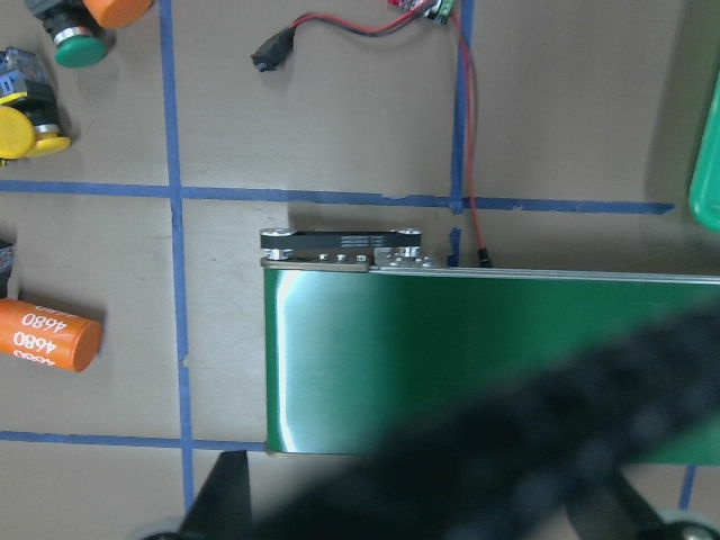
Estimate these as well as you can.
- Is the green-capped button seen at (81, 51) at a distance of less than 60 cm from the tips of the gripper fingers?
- yes
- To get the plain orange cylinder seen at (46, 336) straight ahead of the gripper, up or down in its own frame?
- down
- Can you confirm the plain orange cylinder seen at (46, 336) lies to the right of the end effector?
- no
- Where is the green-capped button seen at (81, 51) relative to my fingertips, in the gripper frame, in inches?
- left by 9.2 in / up by 7.9 in / forward by 10.5 in
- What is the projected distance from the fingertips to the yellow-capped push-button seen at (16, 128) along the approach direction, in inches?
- approximately 9.7 in
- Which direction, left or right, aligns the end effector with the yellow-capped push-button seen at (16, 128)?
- left
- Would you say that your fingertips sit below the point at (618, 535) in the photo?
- no
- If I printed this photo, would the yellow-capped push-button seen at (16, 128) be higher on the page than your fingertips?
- yes
